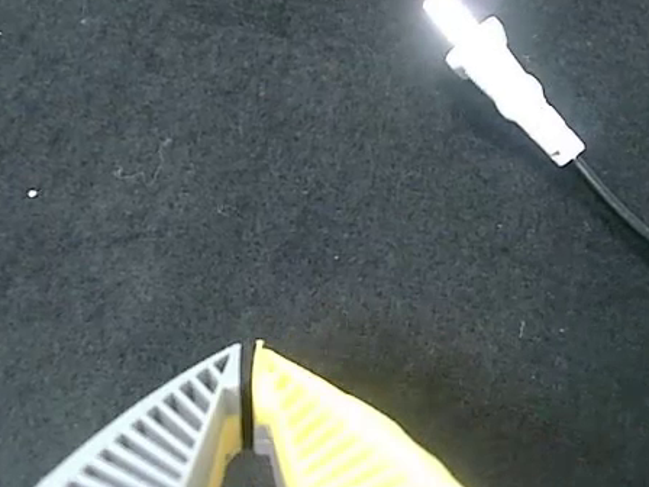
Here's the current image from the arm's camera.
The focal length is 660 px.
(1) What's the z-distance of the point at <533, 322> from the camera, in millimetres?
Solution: about 158 millimetres
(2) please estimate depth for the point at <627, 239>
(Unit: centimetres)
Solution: about 16.5 centimetres
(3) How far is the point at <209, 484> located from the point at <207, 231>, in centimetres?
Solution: about 7.4 centimetres
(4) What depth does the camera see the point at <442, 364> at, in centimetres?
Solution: about 15.4 centimetres
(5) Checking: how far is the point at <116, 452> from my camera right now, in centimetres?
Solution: about 9.3 centimetres
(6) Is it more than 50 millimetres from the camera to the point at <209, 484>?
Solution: yes
